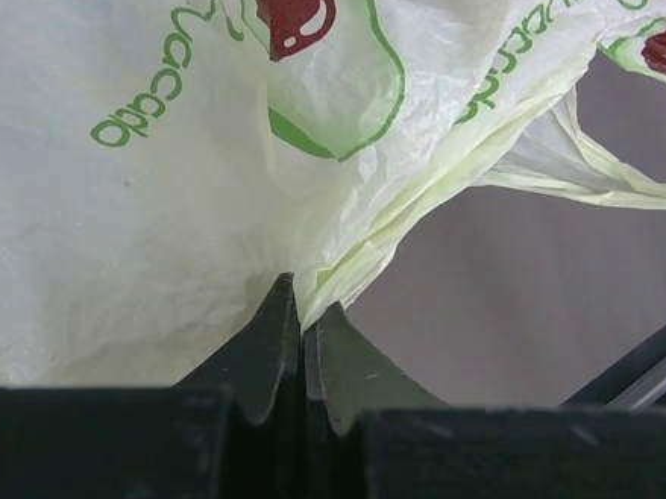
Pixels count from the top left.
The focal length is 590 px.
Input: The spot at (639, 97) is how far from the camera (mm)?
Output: It's 536 mm away.
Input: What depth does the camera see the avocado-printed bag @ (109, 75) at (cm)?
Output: Maybe 24.1 cm.
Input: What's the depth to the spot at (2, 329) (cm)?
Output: Somewhere near 22.6 cm.
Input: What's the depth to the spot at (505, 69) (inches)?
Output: Roughly 6.4 in from the viewpoint.
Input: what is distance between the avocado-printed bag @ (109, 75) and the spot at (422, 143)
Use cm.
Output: They're about 15.7 cm apart.
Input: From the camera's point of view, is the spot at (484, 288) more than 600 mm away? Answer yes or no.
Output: no
